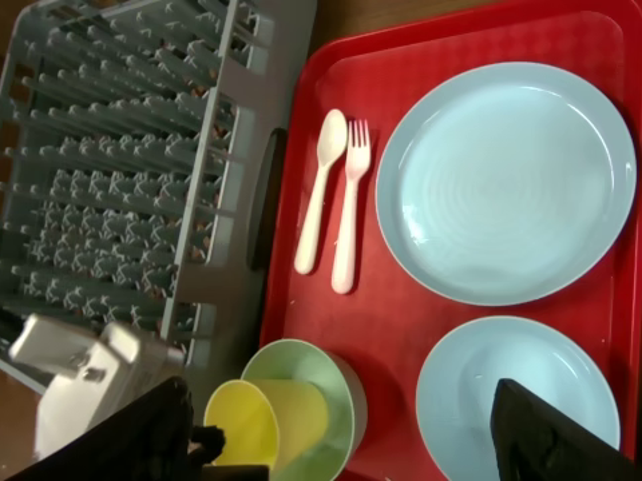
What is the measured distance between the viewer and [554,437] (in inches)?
2.63

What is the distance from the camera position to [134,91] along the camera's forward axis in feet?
1.886

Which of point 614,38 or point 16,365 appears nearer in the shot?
point 614,38

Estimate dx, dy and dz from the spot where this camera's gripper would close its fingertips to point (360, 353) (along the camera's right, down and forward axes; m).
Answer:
(0.030, 0.063, 0.279)

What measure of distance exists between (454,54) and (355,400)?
0.299m

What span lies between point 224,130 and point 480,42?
0.776 ft

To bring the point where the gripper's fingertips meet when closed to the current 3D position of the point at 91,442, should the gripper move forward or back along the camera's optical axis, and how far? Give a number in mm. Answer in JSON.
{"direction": "back", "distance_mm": 29}

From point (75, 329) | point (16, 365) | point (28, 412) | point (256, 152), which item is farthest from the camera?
point (28, 412)

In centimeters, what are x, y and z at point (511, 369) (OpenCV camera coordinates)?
(13.6, 9.2, 30.2)

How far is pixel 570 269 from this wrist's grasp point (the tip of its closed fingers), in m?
0.250

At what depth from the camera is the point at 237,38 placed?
396mm

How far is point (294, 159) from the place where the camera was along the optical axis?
17.16 inches

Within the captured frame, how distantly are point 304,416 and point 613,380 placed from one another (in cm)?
21.8

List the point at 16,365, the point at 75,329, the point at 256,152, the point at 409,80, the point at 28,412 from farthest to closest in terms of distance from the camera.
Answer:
the point at 28,412
the point at 16,365
the point at 256,152
the point at 409,80
the point at 75,329

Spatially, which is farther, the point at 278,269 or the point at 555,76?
the point at 278,269

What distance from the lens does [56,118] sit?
22.95 inches

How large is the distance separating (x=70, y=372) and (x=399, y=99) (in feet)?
1.068

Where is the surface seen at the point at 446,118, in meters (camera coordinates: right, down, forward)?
(0.105, -0.102, 0.357)

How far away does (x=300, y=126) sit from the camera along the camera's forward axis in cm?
44.0

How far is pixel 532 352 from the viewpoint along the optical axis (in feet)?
0.970

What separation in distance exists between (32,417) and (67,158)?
15.31 inches

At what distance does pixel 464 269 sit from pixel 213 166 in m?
0.234

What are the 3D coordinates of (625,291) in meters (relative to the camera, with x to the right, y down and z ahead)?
(0.196, 0.033, 0.269)

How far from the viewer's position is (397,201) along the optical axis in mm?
369

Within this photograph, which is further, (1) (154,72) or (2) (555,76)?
(1) (154,72)

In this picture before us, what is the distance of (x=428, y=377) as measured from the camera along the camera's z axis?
29.6 centimetres

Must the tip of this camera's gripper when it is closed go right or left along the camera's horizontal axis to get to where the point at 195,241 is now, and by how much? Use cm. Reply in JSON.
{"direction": "left", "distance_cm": 11.4}
